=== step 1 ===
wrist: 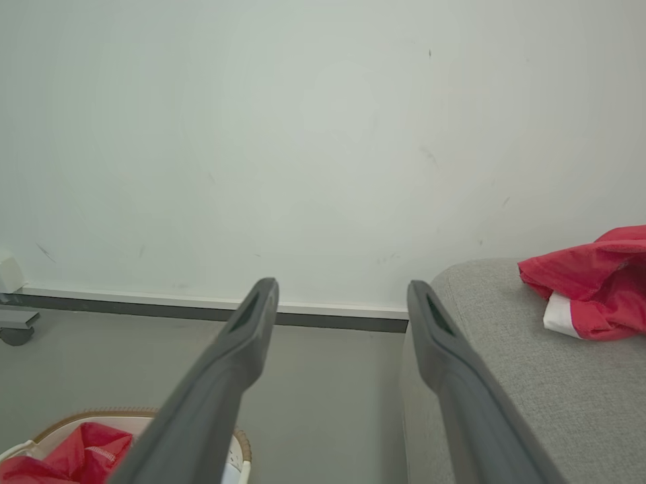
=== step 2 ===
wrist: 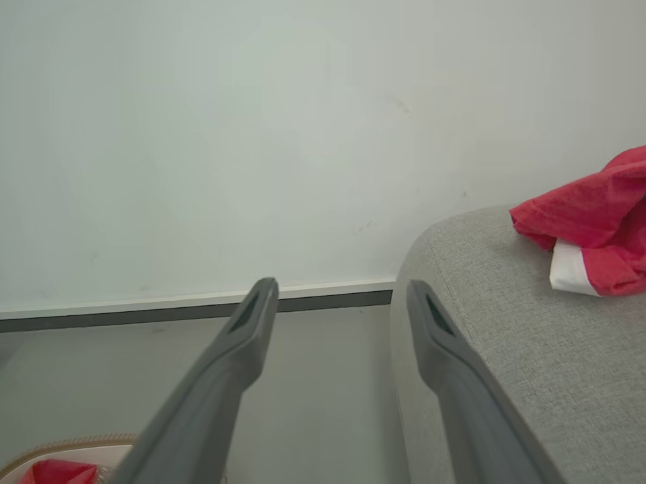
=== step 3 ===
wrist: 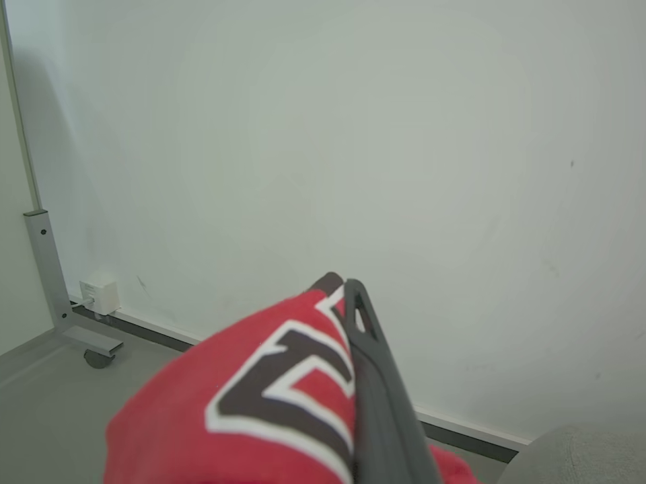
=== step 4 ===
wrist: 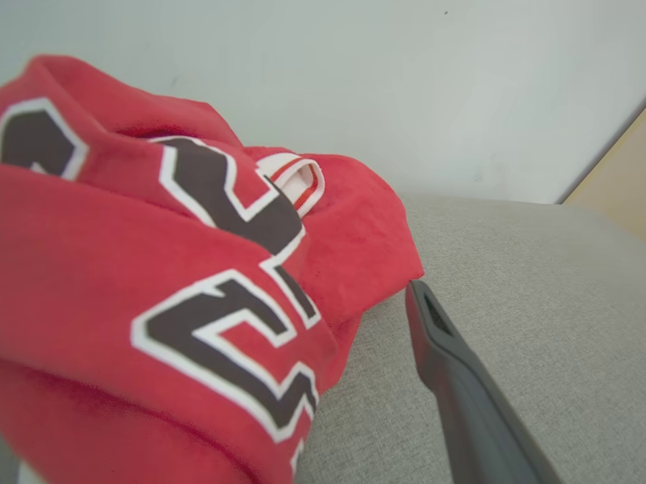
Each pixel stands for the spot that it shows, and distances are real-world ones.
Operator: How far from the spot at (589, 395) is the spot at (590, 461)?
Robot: Approx. 0.051 meters
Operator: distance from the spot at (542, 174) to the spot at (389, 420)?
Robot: Approx. 0.888 meters
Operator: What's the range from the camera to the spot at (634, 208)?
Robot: Approx. 0.681 meters
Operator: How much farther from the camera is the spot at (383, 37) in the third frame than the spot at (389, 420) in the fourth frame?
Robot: 0.353 meters
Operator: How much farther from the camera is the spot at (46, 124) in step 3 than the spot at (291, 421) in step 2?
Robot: 0.326 meters
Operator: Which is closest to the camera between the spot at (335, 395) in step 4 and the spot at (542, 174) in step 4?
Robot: The spot at (335, 395) in step 4
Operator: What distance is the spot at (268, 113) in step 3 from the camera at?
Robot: Approx. 0.619 meters
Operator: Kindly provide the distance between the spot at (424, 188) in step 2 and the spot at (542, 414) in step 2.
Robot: Approx. 0.480 meters
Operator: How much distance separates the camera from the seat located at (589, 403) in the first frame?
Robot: Approx. 0.216 meters
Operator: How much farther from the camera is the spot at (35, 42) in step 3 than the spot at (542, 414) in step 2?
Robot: 0.625 meters
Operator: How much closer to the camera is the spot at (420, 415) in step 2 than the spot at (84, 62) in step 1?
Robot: 0.371 meters
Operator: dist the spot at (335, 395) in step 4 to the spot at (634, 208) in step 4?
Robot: Approx. 0.883 meters
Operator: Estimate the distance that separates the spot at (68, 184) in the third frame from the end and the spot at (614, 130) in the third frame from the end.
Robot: Approx. 0.980 meters
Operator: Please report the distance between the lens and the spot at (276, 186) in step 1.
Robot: Approx. 0.683 meters
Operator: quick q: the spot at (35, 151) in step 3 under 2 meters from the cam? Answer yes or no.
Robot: Yes
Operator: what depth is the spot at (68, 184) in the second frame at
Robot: Approx. 0.635 meters
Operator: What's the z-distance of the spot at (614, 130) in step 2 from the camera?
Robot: Approx. 0.527 meters
